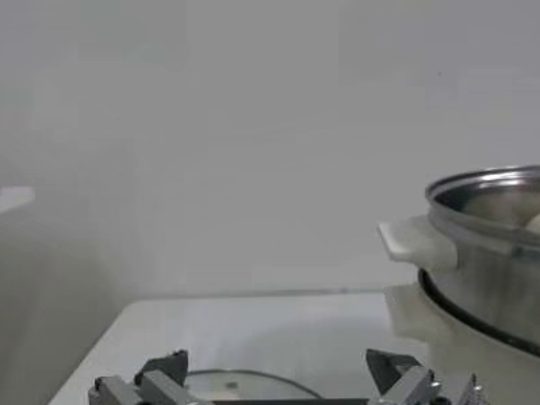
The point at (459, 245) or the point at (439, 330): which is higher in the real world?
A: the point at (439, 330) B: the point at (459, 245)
B
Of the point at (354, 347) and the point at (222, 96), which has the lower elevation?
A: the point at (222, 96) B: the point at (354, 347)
B
